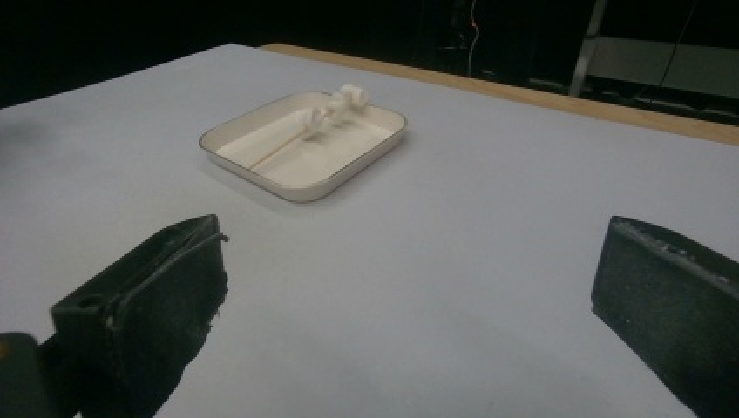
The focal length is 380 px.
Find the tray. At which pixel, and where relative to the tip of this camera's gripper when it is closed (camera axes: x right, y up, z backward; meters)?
(288, 187), offset (-0.067, 0.022, -0.163)

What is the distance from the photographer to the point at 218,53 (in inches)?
24.79

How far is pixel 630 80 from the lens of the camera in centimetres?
144.6

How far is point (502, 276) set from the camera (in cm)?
22.1

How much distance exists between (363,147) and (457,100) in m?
0.148

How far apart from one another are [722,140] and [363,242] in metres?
0.361

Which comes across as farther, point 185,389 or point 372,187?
point 372,187

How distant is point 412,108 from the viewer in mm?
416

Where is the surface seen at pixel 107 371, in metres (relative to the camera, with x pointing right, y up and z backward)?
(-0.039, -0.024, -0.056)

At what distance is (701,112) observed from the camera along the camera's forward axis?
1.503m

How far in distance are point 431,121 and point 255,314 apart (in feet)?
0.873

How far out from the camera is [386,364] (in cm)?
18.1

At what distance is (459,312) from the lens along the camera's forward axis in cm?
20.3

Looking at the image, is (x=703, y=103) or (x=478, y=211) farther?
(x=703, y=103)

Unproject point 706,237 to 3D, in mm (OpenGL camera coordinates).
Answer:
(213, -18, -237)

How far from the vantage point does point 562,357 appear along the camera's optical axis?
0.179 metres

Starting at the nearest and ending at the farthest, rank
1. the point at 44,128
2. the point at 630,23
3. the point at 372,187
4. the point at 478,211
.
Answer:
the point at 478,211 < the point at 372,187 < the point at 44,128 < the point at 630,23

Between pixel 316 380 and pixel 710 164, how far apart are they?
34.4 cm
